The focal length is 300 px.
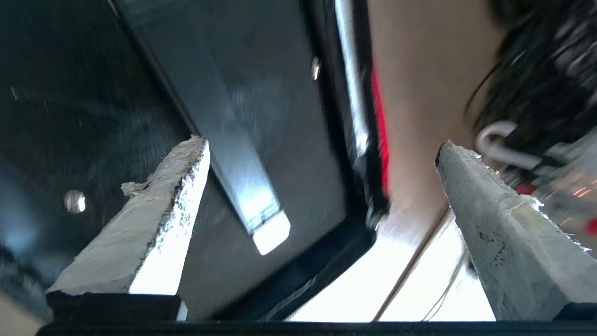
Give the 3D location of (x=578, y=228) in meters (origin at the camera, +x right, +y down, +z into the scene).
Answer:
(0.511, 0.112, 0.541)

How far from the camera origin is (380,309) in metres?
0.668

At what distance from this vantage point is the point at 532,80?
59.1 centimetres

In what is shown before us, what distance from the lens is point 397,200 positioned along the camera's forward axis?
1.750 feet

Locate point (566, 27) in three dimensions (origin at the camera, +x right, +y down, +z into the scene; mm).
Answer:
(503, -264, 557)

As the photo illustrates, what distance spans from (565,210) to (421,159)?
0.946 ft

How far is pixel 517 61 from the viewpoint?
1.785 ft

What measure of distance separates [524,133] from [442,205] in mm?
266

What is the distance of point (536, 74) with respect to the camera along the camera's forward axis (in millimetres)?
587

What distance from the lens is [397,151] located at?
48.0 centimetres

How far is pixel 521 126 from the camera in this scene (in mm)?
642

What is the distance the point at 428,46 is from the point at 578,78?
43.1cm

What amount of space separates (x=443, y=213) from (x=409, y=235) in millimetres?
98

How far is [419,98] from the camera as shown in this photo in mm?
465

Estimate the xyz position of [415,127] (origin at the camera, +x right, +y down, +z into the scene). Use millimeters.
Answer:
(187, -67, 484)

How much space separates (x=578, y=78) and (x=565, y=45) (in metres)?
0.094

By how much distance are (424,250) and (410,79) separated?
1.288 feet

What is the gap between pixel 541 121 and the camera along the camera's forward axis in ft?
2.214
